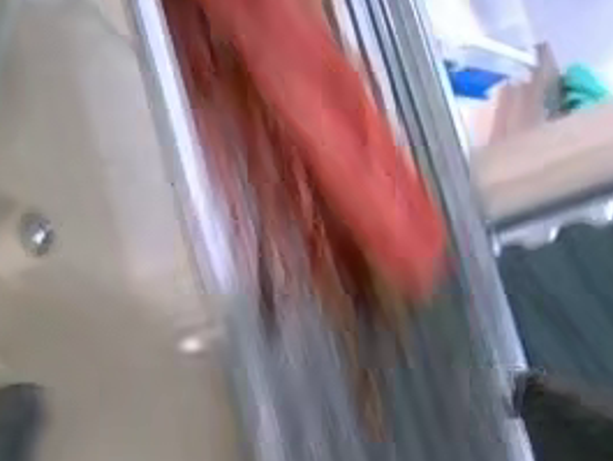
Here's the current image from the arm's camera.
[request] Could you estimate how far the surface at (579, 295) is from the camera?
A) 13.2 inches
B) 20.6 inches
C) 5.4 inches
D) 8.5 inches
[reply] A
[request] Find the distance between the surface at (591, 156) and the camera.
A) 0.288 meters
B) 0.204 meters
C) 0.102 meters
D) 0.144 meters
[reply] A
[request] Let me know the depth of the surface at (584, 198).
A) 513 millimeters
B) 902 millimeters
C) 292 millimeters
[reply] C
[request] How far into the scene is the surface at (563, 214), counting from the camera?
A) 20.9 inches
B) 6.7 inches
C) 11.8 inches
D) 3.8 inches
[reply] C
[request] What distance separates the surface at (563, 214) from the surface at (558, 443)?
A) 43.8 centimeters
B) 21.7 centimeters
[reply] B
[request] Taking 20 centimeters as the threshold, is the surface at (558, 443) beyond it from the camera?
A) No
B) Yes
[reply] A
